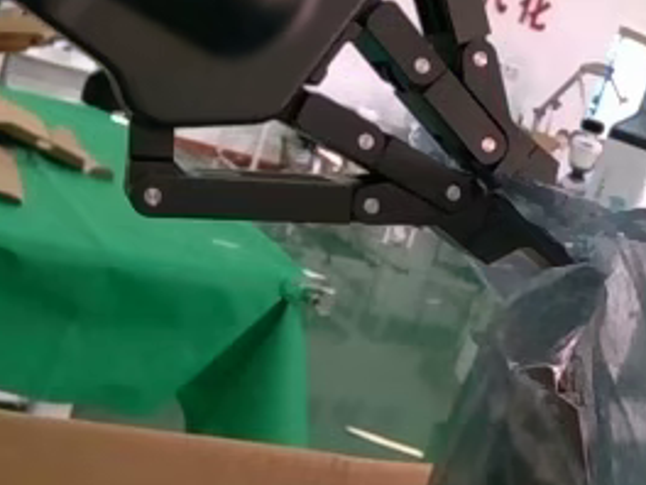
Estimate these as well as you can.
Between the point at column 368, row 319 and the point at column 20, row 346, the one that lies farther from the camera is the point at column 368, row 319.
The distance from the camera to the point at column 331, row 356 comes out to 3.55 meters.
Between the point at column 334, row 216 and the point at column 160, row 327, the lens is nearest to the point at column 334, row 216.
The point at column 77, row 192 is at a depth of 1.55 meters.
